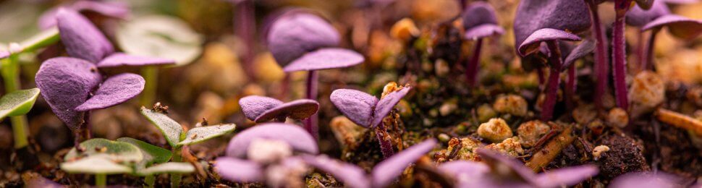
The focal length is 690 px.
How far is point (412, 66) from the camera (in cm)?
15.5
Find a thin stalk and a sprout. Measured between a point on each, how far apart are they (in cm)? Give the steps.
Thin stalk: pixel (619, 61), depth ≈ 12.6 cm
Sprout: pixel (308, 50), depth ≈ 13.7 cm
Difference across the image ≈ 5.7 cm
Depth difference = 13.7 - 12.6 = 1.1 cm
Distance = √(difference across the image² + depth difference²) = √(5.7² + 1.1²) = 5.8 cm
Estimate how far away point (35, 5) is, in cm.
19.5
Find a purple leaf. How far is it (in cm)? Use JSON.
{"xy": [272, 134], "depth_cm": 9.6}
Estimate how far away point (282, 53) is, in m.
0.14
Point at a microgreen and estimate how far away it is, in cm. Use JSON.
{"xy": [368, 110], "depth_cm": 10.7}
